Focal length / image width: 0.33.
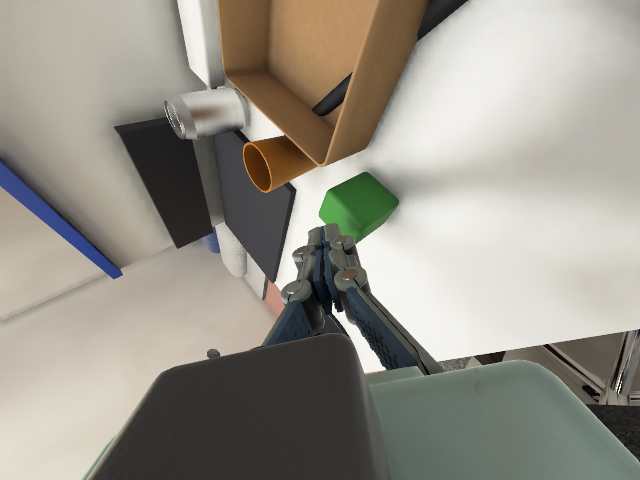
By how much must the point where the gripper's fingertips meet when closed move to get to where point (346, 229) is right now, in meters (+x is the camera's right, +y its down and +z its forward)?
(0.019, -0.016, 0.041)

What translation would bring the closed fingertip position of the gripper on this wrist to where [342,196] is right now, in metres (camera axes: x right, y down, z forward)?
(0.015, -0.045, 0.036)

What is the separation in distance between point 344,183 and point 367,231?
0.164 feet

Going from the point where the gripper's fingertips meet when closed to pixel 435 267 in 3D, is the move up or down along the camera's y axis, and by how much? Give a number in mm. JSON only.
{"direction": "down", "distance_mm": 21}

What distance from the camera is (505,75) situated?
0.445ft

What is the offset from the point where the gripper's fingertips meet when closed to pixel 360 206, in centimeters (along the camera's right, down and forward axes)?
(3.1, -3.6, 3.4)

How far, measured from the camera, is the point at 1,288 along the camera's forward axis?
3.409 feet

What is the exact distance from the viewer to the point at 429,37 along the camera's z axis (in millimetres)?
153

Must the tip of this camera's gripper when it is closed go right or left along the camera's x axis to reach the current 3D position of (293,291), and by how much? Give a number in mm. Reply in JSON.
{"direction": "left", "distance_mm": 18}

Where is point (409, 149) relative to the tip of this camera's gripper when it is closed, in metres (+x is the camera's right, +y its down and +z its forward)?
(0.071, -0.083, 0.025)

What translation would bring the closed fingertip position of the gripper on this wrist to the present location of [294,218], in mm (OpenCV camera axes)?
(-49, -44, 228)

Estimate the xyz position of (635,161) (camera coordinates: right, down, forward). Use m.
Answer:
(0.158, -0.039, 0.117)

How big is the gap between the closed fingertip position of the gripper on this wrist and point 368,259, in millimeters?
147

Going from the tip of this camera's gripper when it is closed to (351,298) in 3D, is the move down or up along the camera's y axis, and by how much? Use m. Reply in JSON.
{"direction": "down", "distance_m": 0.018}

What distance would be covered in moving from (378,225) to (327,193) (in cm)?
6.4

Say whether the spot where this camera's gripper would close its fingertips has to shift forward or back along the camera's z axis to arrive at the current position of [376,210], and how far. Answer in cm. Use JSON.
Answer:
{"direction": "forward", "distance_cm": 3.7}

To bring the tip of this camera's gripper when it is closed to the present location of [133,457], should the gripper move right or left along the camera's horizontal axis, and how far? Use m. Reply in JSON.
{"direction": "left", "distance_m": 0.025}

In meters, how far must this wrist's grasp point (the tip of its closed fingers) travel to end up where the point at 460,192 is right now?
0.12

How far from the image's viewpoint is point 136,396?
1127 millimetres

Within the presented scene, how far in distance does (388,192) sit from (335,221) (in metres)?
0.06
